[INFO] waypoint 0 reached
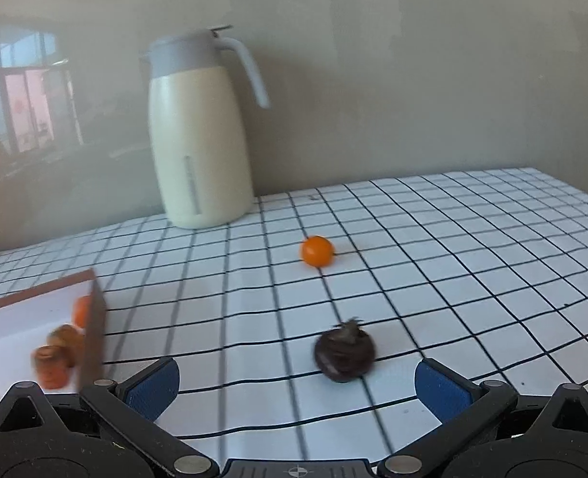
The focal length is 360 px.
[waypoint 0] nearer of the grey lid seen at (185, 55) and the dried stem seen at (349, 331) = the dried stem
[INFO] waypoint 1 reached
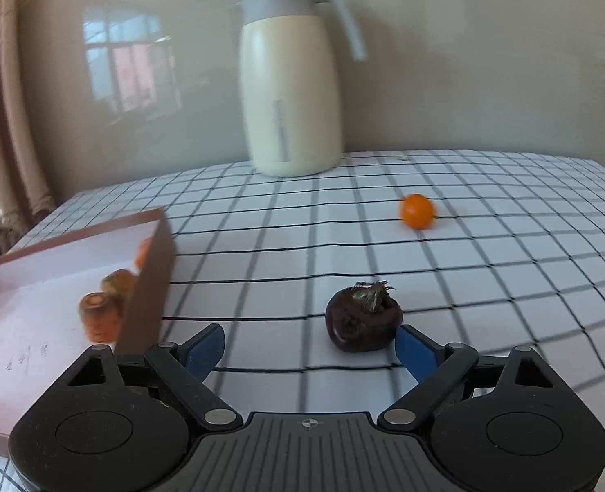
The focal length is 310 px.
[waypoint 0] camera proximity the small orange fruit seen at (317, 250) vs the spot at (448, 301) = the spot at (448, 301)
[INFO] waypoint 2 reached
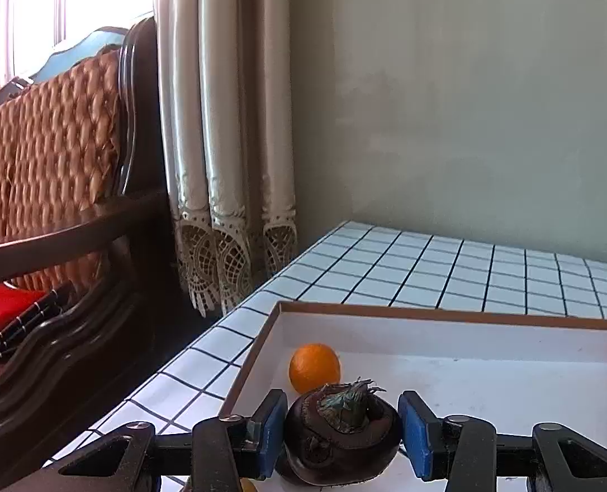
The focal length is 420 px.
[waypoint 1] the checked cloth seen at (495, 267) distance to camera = 202 mm
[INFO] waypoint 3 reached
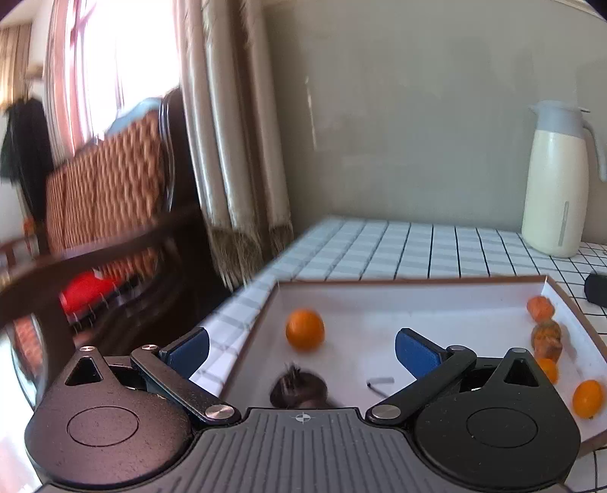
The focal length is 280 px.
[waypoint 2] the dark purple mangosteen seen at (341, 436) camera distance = 119 mm
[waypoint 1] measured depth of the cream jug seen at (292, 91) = 335 mm
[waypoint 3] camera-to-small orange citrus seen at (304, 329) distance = 252 mm
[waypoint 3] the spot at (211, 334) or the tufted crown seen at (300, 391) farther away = the spot at (211, 334)
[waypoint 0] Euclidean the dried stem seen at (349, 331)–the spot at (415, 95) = 489 mm
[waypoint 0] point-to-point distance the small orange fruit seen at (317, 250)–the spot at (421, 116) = 383 mm
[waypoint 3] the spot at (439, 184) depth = 515 mm
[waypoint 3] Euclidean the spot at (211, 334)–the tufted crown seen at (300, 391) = 151 mm
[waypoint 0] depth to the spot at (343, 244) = 398 mm
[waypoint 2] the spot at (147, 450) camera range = 81 mm
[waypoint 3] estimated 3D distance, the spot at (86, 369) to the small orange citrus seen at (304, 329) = 197 mm
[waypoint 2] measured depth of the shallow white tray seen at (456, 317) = 313 mm
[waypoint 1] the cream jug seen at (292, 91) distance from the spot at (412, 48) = 230 mm
